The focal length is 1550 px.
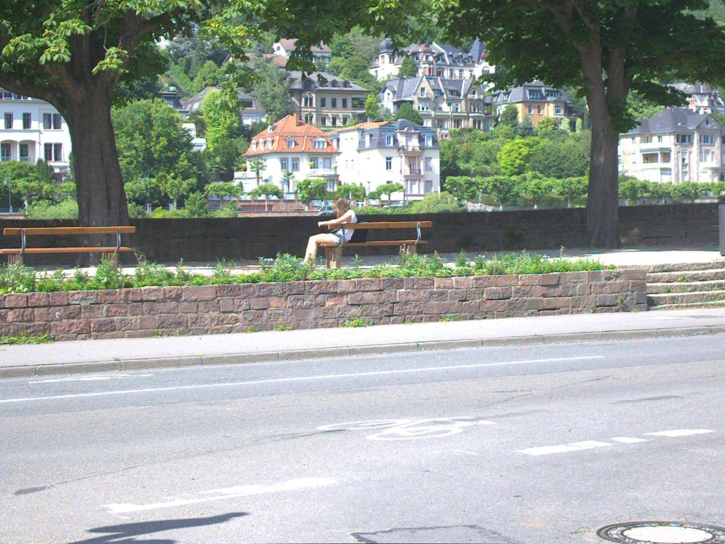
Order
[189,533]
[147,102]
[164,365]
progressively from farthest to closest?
[147,102]
[164,365]
[189,533]

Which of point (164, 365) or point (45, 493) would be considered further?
point (164, 365)

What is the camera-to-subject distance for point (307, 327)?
870 inches

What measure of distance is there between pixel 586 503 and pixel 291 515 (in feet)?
5.27

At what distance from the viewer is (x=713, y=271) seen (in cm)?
2756

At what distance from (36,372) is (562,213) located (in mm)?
21798

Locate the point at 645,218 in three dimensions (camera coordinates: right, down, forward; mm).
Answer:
(6740, -1258, 36904)

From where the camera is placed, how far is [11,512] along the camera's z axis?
8.56 meters

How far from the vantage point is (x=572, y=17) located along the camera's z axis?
33792 mm

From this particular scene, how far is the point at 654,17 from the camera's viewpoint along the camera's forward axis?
3523 cm

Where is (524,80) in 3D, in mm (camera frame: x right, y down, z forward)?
(4129, -4865, 39588)

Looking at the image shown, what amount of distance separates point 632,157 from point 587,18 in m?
3.23

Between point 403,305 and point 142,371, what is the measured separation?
241 inches

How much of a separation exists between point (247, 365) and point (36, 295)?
3.57 m

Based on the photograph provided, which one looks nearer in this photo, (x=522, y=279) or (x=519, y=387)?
(x=519, y=387)

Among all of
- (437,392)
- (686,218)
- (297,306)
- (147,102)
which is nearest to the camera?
(437,392)

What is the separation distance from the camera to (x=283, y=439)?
35.6ft

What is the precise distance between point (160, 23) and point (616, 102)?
424 inches

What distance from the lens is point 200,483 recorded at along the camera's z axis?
9230 millimetres

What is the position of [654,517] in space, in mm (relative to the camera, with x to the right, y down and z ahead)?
(1547, 1286, 8206)

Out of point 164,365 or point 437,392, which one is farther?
point 164,365

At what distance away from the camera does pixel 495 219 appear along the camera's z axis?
120 ft

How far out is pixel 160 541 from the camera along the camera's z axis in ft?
25.1
